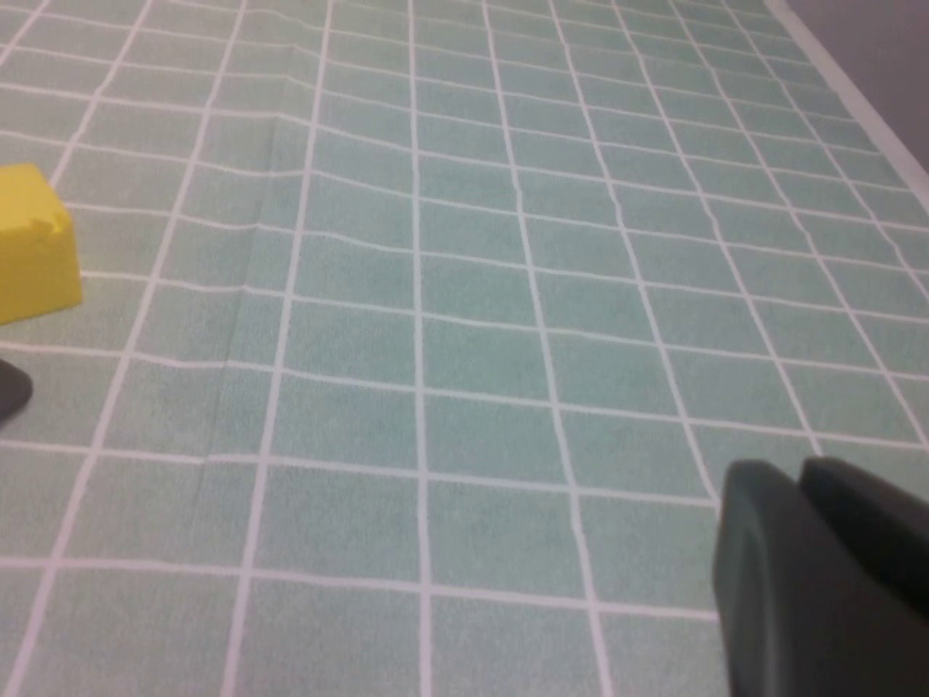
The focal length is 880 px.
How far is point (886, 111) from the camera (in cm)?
61.6
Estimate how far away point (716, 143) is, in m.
0.531
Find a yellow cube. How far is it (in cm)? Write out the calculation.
Location: (29, 262)
Edges: (40, 172), (40, 315)
Size in the image = 315 − 172 = 143 px
Physical size ≈ 5.0 cm
Distance = focal length × physical size / size in the image = 880 × 5.0 / 143 = 30.8 cm
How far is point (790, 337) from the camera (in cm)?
39.7
